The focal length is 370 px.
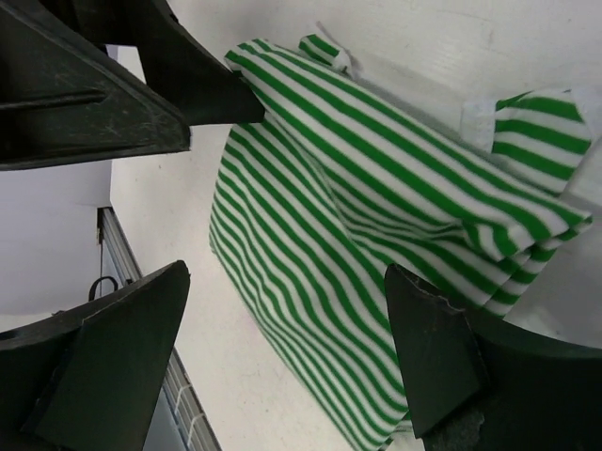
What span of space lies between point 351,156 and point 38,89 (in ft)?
0.427

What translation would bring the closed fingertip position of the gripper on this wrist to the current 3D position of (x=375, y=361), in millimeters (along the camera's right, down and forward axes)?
(43, 47, 30)

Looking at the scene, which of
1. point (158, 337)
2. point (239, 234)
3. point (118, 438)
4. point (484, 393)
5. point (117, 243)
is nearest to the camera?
point (484, 393)

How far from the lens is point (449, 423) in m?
0.087

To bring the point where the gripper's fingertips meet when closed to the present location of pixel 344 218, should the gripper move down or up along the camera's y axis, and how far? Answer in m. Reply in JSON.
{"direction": "up", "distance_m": 0.023}

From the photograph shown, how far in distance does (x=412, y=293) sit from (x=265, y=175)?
150mm

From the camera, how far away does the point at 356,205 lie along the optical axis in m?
0.171

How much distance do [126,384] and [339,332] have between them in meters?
0.118

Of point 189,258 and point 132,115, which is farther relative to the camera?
point 189,258

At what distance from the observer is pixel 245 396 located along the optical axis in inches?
14.26

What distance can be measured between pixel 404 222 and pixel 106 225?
31.75 inches

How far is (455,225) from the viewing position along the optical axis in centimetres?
13.8

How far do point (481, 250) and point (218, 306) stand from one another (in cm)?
30.9

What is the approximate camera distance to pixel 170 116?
14.0 centimetres

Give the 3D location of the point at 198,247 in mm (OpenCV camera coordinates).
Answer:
(-118, 19, 421)

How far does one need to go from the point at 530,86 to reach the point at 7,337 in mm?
185

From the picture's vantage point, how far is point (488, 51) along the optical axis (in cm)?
15.7

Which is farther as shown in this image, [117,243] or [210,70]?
[117,243]

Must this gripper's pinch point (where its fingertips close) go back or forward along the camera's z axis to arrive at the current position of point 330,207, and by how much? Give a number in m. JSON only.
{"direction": "forward", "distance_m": 0.050}

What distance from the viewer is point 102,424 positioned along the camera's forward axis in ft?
0.282

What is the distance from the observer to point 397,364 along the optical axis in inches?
6.75

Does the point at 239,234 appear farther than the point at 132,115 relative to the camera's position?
Yes

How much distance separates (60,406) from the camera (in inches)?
2.81

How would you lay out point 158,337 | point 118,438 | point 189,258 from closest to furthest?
point 118,438 → point 158,337 → point 189,258

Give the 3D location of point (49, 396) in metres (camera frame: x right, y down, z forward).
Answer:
(-0.047, 0.031, 0.068)

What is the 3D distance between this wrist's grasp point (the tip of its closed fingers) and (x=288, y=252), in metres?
0.075

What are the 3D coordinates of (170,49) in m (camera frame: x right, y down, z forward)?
(-0.079, -0.110, 0.221)
